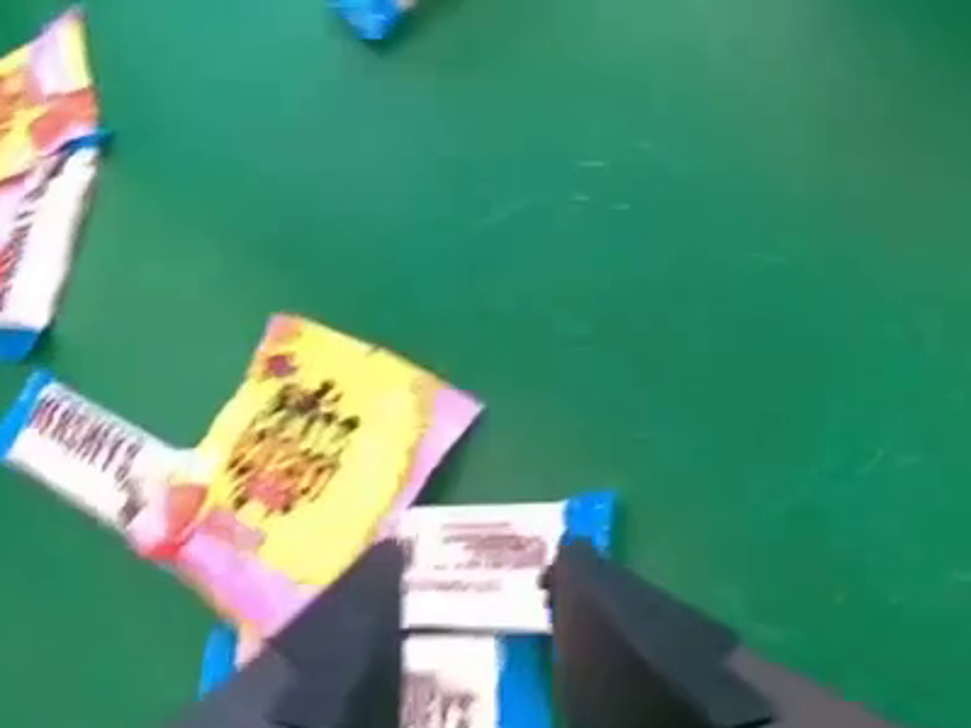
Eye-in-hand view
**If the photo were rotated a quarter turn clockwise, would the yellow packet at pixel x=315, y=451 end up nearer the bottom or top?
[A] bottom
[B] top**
B

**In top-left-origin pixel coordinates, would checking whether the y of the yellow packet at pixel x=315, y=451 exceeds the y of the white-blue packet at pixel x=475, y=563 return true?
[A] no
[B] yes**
A

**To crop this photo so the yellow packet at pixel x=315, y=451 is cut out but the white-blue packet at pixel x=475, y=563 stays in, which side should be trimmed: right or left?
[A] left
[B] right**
A

